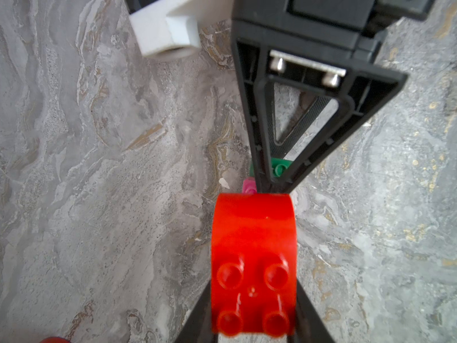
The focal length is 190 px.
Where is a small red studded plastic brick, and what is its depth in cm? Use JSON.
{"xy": [254, 231], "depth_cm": 7.2}
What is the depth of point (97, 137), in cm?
20.9
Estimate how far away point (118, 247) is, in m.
0.21
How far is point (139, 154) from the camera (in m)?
0.20
